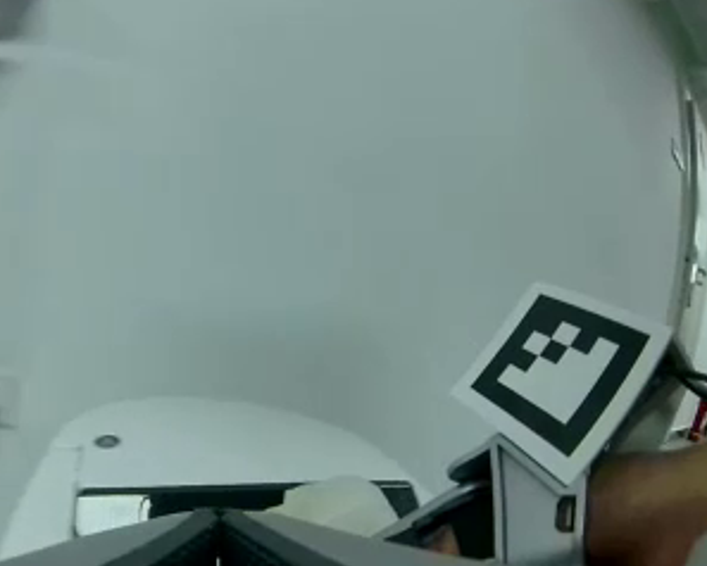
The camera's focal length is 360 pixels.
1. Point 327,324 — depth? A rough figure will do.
~57 centimeters
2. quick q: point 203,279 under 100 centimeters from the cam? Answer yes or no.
yes
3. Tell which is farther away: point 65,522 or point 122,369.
point 122,369
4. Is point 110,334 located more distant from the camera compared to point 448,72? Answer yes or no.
no
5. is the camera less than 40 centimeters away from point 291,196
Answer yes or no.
no
